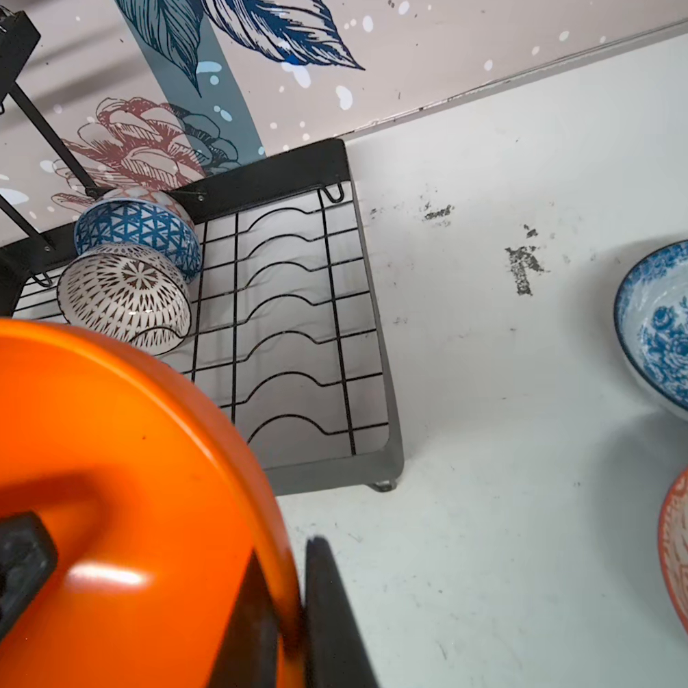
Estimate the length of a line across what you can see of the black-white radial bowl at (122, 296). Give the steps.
Physical size: about 11.2 cm
Edges: (65, 269), (191, 315)
Size in pixels = sqrt((191 - 65)^2 + (315 - 269)^2) = 134 px
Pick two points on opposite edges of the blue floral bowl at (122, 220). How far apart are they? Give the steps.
Physical size: about 10.8 cm
Edges: (78, 219), (200, 249)
Size in pixels = sqrt((200 - 78)^2 + (249 - 219)^2) = 126 px
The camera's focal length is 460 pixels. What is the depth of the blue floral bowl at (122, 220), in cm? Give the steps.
Distance from the camera = focal length * physical size / size in pixels = 460 * 10.8 / 126 = 39.4 cm
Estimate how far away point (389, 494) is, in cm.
31.3
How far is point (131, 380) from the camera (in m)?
0.078
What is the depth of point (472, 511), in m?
0.292
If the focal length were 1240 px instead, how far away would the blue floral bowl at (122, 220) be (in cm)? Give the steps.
Distance from the camera = focal length * physical size / size in pixels = 1240 * 10.8 / 126 = 106.3 cm
